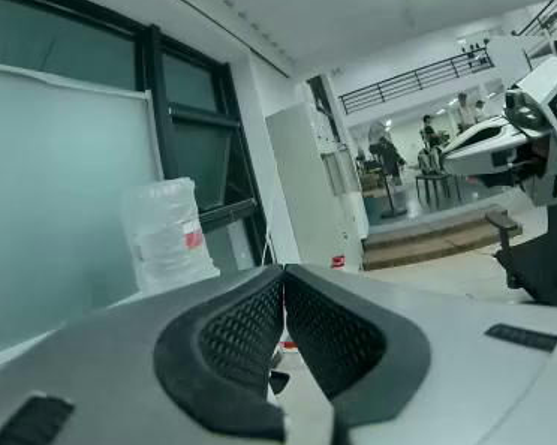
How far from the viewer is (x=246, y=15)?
1498 mm

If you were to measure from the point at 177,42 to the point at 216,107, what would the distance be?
72.0 centimetres

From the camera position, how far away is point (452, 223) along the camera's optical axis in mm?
2238

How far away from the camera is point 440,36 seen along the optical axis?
4.650 m

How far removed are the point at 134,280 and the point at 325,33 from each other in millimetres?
2981

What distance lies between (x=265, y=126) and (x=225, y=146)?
0.430 meters

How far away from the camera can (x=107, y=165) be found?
0.996 m

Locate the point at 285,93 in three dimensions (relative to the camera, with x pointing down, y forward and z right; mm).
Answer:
(-1561, 2445, 87)

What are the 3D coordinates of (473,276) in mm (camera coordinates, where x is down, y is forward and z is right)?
(543, 1592, 1593)

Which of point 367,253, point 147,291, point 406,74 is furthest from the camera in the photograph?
point 406,74

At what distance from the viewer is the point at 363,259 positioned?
2.550 m

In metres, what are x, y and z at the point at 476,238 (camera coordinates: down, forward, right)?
(0.285, 1.918, 1.983)

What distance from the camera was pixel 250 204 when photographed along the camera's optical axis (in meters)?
2.031

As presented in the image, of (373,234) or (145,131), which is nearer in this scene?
(145,131)

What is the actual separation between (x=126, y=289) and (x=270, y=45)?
2627 mm

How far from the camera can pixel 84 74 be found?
0.864 metres

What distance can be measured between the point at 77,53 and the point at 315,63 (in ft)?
8.802

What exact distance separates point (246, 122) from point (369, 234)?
205.9 centimetres

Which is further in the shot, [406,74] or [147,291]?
[406,74]

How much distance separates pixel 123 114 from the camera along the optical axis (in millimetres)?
1056

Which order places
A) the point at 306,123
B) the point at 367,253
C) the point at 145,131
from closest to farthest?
1. the point at 145,131
2. the point at 306,123
3. the point at 367,253

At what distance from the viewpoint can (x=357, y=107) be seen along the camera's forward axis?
6.407 metres

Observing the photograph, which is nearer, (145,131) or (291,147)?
(145,131)
